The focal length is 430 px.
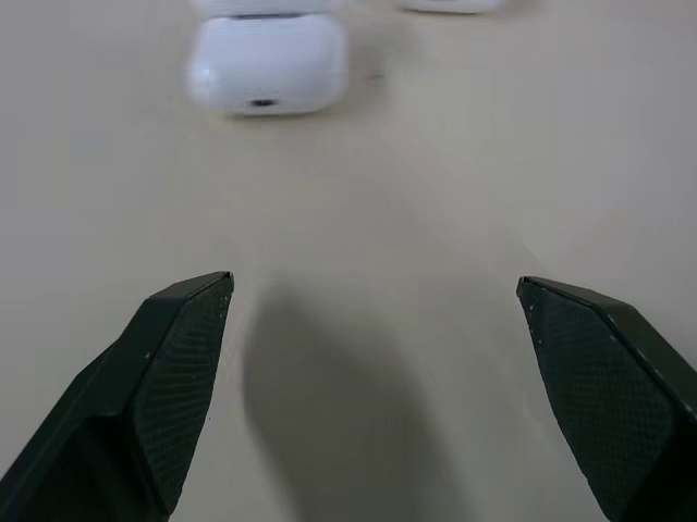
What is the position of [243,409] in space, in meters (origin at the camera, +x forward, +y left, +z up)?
(0.100, 0.024, -0.034)

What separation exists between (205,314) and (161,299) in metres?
0.01

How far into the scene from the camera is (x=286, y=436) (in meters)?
0.10

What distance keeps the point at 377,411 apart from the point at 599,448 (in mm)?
46

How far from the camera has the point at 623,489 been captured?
0.06 m

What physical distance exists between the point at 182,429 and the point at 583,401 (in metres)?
0.07

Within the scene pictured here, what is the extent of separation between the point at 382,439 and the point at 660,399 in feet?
0.19

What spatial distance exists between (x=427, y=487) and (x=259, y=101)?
12.0 centimetres

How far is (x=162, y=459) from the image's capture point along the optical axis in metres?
0.06

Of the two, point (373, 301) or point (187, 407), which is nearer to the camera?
point (187, 407)

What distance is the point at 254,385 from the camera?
0.10 meters

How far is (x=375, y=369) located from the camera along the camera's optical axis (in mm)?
106

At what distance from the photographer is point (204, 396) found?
0.271 feet

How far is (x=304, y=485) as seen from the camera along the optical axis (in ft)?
0.30

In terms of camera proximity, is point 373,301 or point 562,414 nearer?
point 562,414

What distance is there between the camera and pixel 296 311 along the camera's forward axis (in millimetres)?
114

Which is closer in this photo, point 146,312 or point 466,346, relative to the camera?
point 146,312

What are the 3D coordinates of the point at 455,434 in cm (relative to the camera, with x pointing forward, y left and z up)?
(9.6, -2.5, -3.8)

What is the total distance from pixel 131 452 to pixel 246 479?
4.1 cm

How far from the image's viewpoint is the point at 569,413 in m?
0.08

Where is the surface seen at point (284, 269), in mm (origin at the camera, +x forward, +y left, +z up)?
(120, 17, -1)
